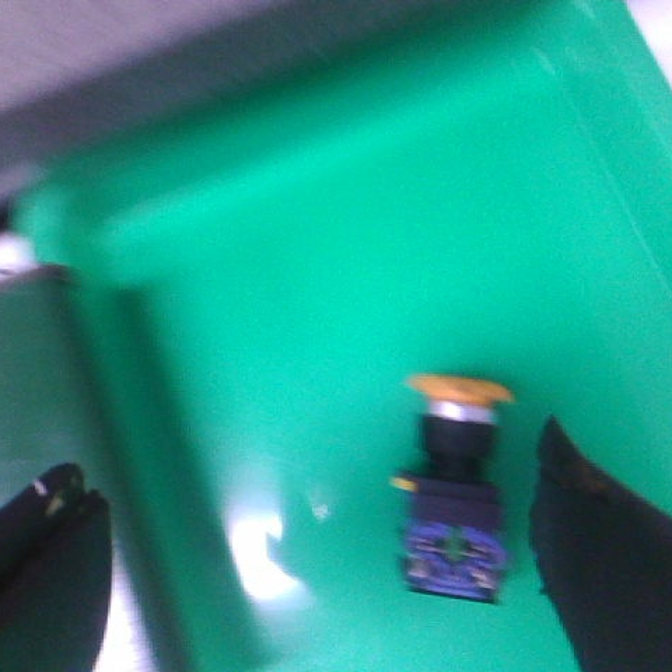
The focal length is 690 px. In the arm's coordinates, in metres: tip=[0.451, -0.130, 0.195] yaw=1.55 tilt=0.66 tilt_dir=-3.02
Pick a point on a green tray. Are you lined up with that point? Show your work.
Green tray: pixel (487, 196)
Spot straight below the gripper: (363, 520)
Offset right in the image ≈ 0.059 m
Offset up in the image ≈ 0.130 m
Image right, in the arm's axes = (cos(yaw), sin(yaw)) = (cos(1.55), sin(1.55)) = (0.021, 1.000)
Image up, in the arm's axes = (-sin(yaw), cos(yaw)) = (-1.000, 0.021)
Move = offset right * image right + offset up * image up = 0.059 * (0.021, 1.000) + 0.130 * (-1.000, 0.021) = (-0.129, 0.062) m
Target = tip + move = (0.451, -0.130) + (-0.129, 0.062) = (0.322, -0.068) m
Distance to move = sqrt((-0.129)^2 + 0.062^2) = 0.143 m
Lined up (within 0.02 m)? 0.143 >= 0.02, so no
